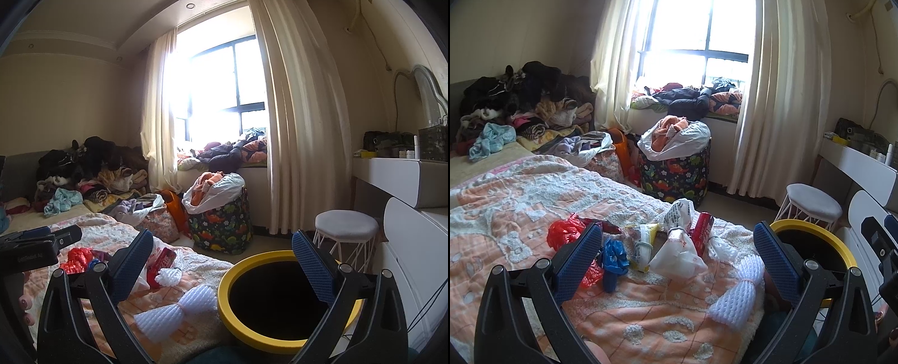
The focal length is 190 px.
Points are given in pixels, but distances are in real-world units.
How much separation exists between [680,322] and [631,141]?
1.714m

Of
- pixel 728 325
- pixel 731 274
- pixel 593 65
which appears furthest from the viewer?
pixel 593 65

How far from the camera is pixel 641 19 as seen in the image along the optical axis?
1.284m

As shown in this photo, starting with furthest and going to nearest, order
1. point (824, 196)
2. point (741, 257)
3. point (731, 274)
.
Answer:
1. point (824, 196)
2. point (741, 257)
3. point (731, 274)

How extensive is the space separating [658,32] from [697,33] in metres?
0.580

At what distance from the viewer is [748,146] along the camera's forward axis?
1.251 m

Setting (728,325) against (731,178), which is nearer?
(728,325)

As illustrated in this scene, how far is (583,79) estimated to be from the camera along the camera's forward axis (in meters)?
1.618

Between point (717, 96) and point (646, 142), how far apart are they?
2.379 ft

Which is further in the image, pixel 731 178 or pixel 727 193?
pixel 727 193

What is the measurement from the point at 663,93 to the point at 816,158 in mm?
1484

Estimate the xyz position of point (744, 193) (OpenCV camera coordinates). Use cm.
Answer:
(55.3, 9.4, 137.9)

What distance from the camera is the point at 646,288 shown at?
24.2cm

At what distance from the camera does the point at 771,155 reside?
1229 millimetres

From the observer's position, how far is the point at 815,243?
376mm

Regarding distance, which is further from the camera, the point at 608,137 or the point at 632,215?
the point at 608,137

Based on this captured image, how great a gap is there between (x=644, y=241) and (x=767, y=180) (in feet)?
4.272

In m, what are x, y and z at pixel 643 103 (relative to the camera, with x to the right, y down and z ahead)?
(-0.297, -0.741, 1.642)

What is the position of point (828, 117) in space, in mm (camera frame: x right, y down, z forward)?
(1192, -481, 985)

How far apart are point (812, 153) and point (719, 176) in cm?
79.7

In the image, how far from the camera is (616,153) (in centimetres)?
150.2

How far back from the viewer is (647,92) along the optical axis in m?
1.912

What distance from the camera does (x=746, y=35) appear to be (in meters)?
1.575
